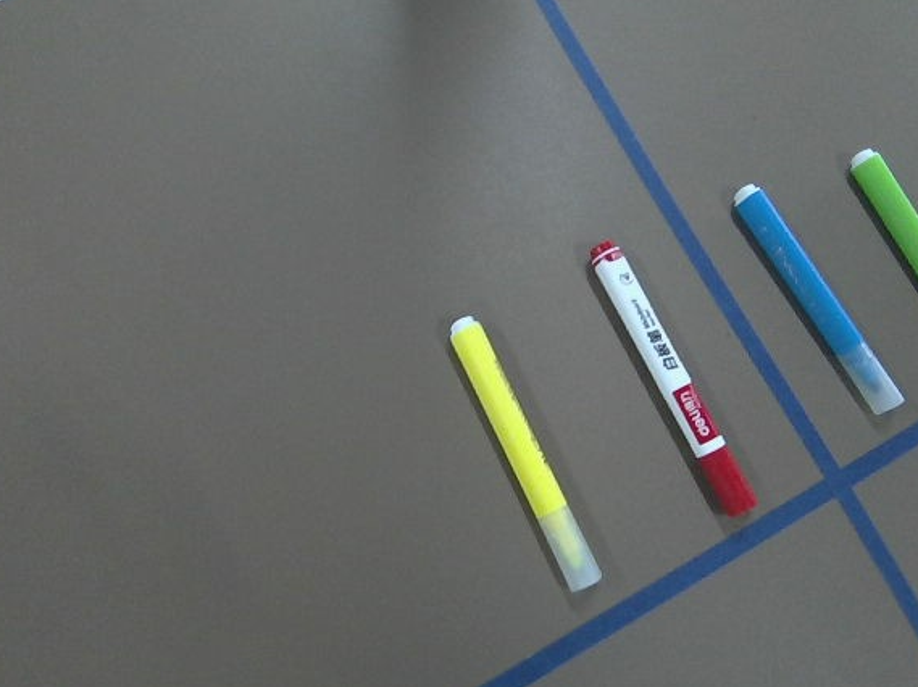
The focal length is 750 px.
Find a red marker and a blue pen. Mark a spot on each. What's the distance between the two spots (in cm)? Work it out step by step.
Red marker: pixel (723, 471), depth: about 34.9 cm
Blue pen: pixel (755, 208), depth: about 38.6 cm
Gap in the image plane: about 13.4 cm
Depth gap = 38.6 - 34.9 = 3.7 cm
Distance = sqrt(gap in the image plane^2 + depth gap^2) = sqrt(13.4^2 + 3.7^2) = 13.9 cm
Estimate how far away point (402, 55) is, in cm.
39.3
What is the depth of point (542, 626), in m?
0.33
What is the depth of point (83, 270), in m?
0.34
